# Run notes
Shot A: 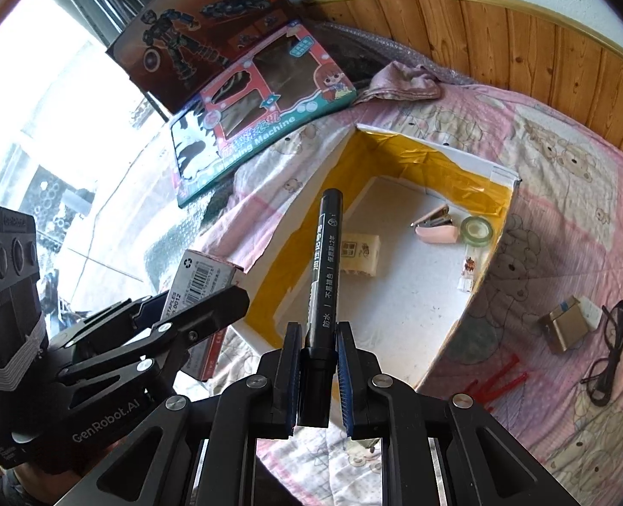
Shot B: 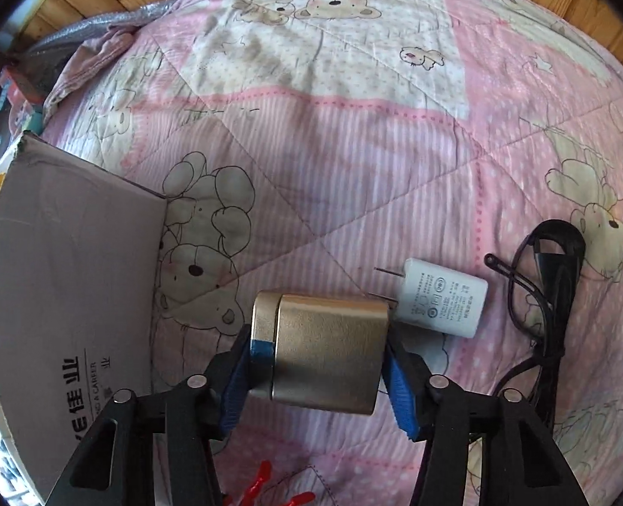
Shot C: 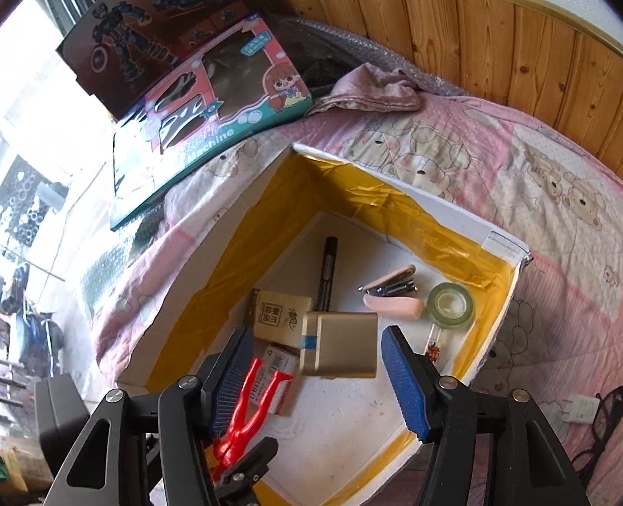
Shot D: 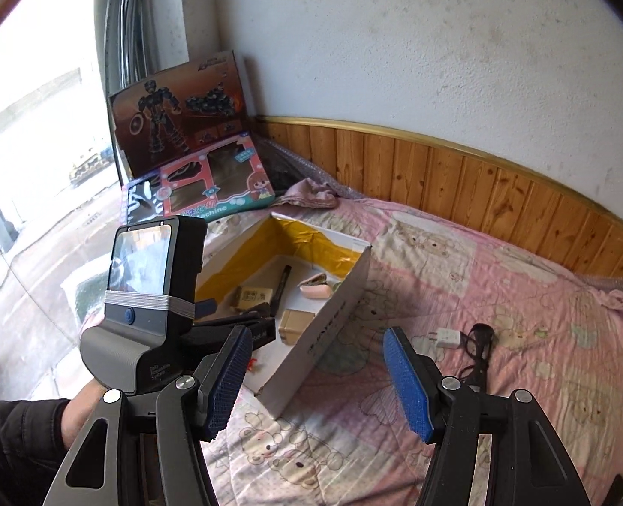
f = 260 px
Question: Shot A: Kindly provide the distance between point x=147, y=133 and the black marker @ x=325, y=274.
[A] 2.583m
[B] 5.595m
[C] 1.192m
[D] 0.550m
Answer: B

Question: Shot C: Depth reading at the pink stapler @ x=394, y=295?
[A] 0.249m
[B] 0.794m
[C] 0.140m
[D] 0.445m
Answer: A

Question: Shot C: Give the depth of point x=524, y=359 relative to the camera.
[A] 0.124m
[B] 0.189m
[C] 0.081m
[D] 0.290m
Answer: B

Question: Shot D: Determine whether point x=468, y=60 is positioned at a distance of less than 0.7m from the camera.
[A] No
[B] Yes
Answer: B

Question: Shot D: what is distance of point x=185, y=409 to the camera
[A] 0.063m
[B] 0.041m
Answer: A

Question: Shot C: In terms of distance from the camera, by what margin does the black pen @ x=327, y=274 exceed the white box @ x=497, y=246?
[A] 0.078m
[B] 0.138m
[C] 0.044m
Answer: B

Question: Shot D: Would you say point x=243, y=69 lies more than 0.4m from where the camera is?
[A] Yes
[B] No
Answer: A

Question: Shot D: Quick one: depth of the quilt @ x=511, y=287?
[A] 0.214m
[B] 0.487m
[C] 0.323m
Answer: B

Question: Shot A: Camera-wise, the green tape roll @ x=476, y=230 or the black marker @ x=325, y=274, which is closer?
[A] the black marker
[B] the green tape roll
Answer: A

